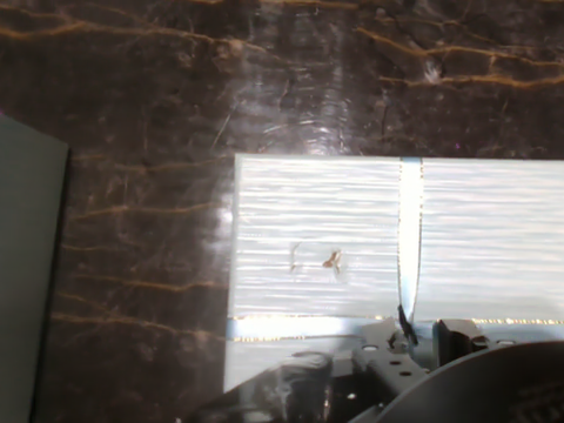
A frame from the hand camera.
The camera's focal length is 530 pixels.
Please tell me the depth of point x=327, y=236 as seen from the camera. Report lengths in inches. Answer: ~9.1 in
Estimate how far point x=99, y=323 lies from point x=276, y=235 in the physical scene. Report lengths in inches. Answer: ~4.0 in
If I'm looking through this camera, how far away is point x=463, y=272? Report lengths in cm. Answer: ~22.4 cm
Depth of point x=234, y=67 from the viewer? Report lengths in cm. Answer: ~27.6 cm
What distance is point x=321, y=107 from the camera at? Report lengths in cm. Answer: ~26.9 cm
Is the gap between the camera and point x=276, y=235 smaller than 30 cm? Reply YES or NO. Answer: YES
